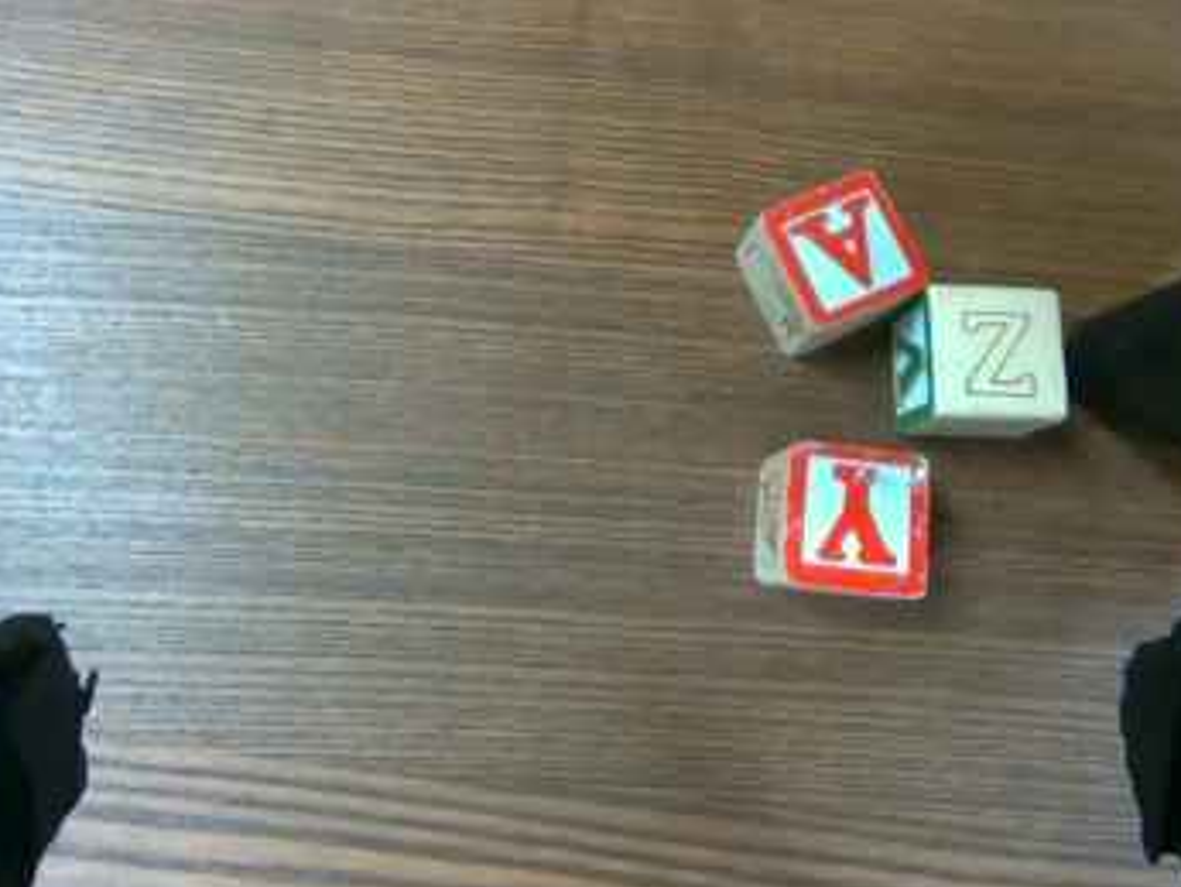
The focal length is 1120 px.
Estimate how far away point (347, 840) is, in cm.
23.3
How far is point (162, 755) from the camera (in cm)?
23.5
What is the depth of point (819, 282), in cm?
24.2
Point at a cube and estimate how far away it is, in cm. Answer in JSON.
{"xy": [840, 542], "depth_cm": 22.7}
